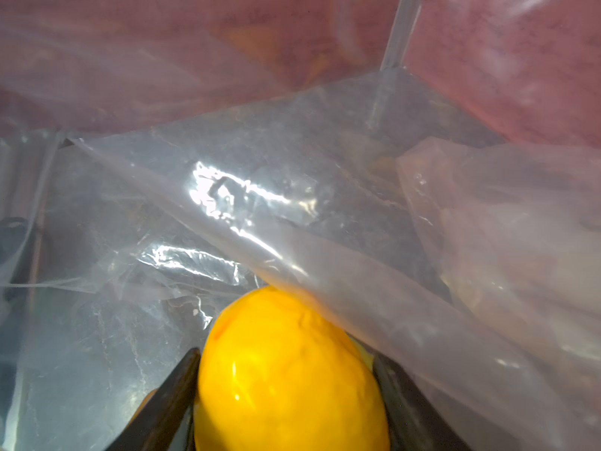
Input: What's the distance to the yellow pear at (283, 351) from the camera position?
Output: 2.9in, roughly.
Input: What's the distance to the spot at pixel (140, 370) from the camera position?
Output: 9.0in, roughly.
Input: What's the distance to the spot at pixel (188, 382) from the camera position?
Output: 3.1in, roughly.
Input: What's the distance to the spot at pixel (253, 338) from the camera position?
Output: 3.0in, roughly.
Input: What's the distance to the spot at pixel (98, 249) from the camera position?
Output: 11.5in, roughly.
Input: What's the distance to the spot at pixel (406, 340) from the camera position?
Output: 10.3in, roughly.
